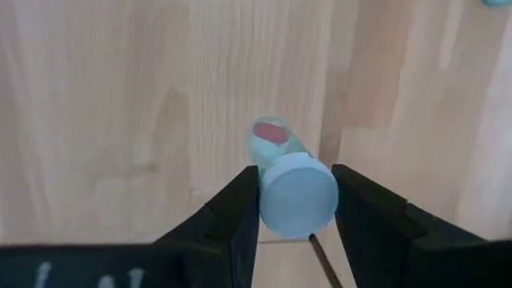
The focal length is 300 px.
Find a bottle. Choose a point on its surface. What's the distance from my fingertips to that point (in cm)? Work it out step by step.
Where the fingertips would meet: pixel (294, 182), depth ≈ 10.9 cm
Bottle: pixel (298, 204), depth ≈ 8.7 cm
Forward = object depth - fingertip depth = 8.7 - 10.9 = -2.2 cm
Right of the fingertips ≈ -0.1 cm
Down from the fingertips ≈ 0.3 cm
Straight-line distance = sqrt(forward^2 + right^2 + down^2) = sqrt((-2.2)^2 + (-0.1)^2 + 0.3^2) = 2.2 cm
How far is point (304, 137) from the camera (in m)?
0.212
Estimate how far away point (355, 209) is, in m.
0.080
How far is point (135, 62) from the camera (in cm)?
18.3
